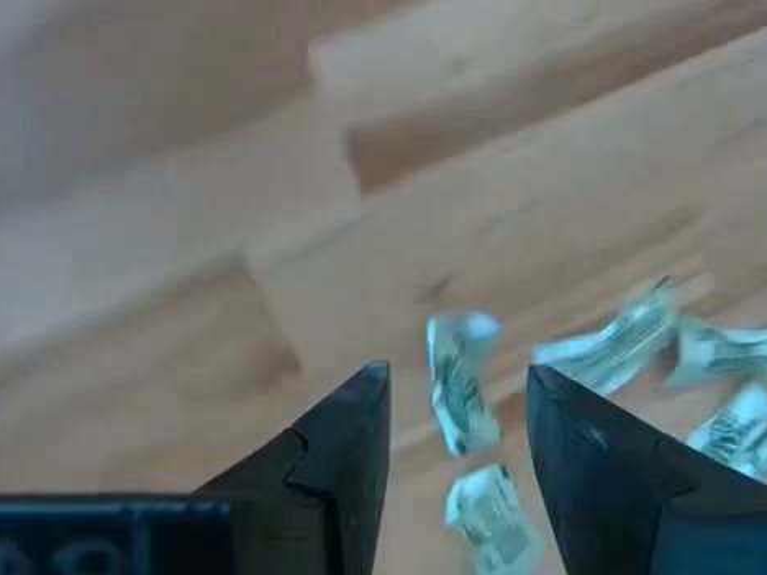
Along the gripper's axis, how far is the thin packet at <462, 335> ahead of the jaws?
a) 0.21 m
b) 0.12 m
c) 0.04 m
d) 0.07 m
Answer: d)
